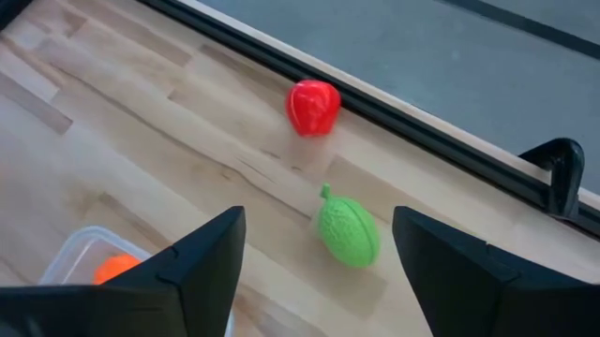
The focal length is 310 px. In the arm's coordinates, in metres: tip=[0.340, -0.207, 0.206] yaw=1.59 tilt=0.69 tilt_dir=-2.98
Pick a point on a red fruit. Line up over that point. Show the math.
Red fruit: at (311, 107)
Going straight down, the gripper lands at: (333, 250)
Error right in the image ~ -0.017 m
Error up in the image ~ 0.140 m
Image right, in the arm's axes = (cos(yaw), sin(yaw)) = (cos(1.59), sin(1.59)) = (-0.019, 1.000)
Image up, in the arm's axes = (-sin(yaw), cos(yaw)) = (-1.000, -0.019)
Move = error right * image right + error up * image up = -0.017 * (-0.019, 1.000) + 0.140 * (-1.000, -0.019) = (-0.140, -0.020) m
New position = tip + move = (0.340, -0.207) + (-0.140, -0.020) = (0.200, -0.227) m
Length of the move = sqrt((-0.140)**2 + (-0.020)**2) = 0.141 m
Lined up before the move (within 0.02 m)? 0.141 >= 0.02, so no
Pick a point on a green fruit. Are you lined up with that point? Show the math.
Green fruit: at (348, 232)
Going straight down, the gripper lands at: (333, 250)
Error right in the image ~ 0.013 m
Error up in the image ~ 0.016 m
Image right, in the arm's axes = (cos(yaw), sin(yaw)) = (cos(1.59), sin(1.59)) = (-0.019, 1.000)
Image up, in the arm's axes = (-sin(yaw), cos(yaw)) = (-1.000, -0.019)
Move = error right * image right + error up * image up = 0.013 * (-0.019, 1.000) + 0.016 * (-1.000, -0.019) = (-0.016, 0.013) m
New position = tip + move = (0.340, -0.207) + (-0.016, 0.013) = (0.324, -0.194) m
Length of the move = sqrt((-0.016)**2 + 0.013**2) = 0.021 m
Lined up (within 0.02 m)? 0.021 >= 0.02, so no
